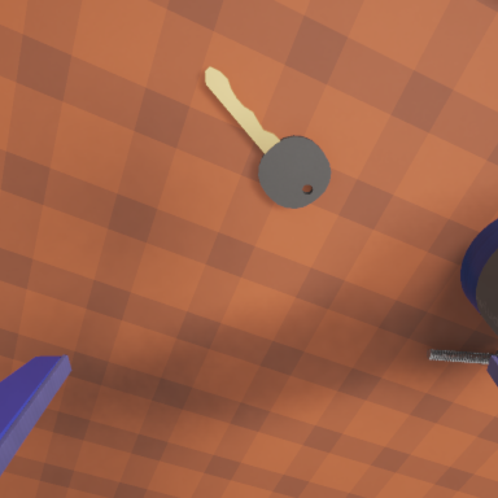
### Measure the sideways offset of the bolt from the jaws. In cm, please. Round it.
Right 8 centimetres

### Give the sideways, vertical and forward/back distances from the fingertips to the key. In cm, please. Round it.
Right 0 centimetres, up 4 centimetres, forward 7 centimetres

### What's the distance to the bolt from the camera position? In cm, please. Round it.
Roughly 18 centimetres

